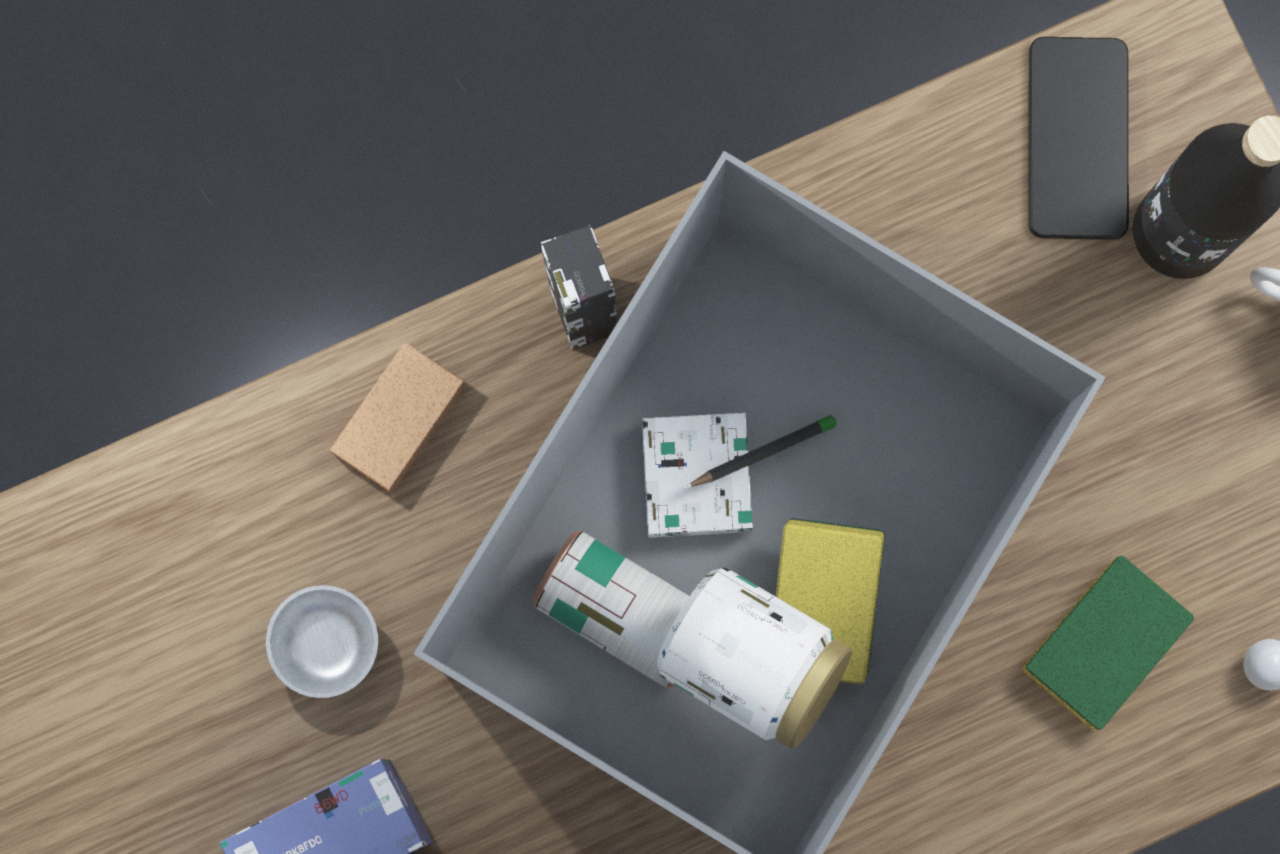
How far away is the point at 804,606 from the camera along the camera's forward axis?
2003 mm

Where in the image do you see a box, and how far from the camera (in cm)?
[686, 461], 204.1 cm

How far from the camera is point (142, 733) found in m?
2.049

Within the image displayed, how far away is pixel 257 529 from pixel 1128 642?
65.2 cm

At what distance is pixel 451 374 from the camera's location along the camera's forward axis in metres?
2.059

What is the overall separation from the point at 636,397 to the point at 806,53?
3.019ft

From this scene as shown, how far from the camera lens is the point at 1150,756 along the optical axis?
2.043 m

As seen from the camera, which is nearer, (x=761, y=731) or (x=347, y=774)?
(x=761, y=731)

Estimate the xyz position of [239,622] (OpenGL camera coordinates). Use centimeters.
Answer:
(-29.9, -14.6, -205.9)

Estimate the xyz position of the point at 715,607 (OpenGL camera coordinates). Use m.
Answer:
(0.052, -0.124, -1.903)

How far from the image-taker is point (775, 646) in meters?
1.891

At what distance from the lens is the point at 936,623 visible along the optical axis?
6.516 feet

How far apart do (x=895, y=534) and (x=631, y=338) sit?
262 mm

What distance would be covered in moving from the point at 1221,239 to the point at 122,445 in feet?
2.699

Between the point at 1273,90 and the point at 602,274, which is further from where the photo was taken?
the point at 1273,90

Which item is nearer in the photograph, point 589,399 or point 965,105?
point 589,399

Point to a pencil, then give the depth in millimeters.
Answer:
[765,451], 2041 millimeters

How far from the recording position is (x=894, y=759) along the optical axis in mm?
2044

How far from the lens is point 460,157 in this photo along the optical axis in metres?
2.887
